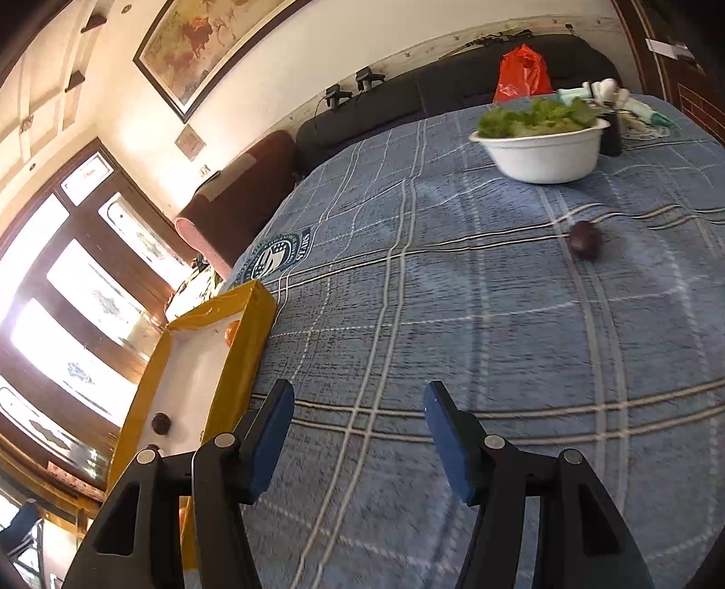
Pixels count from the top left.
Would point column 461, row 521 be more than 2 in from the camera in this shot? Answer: yes
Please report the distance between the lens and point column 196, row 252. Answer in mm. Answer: The depth is 3008 mm.
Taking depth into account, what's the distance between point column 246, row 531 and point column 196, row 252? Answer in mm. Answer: I get 3535 mm.
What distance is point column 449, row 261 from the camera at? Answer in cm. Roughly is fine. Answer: Depth: 22 cm.
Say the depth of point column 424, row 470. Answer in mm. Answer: It's about 130 mm away.
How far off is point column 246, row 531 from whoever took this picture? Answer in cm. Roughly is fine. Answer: 14 cm, roughly.
